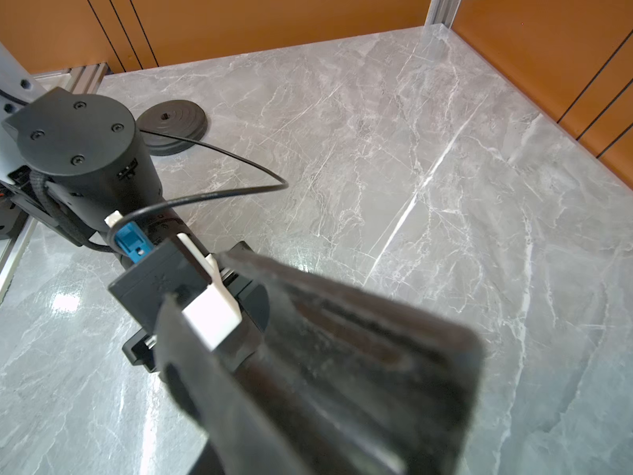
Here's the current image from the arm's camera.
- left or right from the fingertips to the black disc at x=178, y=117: left
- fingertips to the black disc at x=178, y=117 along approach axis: 37.2 cm
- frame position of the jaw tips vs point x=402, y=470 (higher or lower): higher
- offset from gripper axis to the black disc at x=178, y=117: 17.0 cm to the left and 5.2 cm up
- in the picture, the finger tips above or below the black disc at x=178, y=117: below
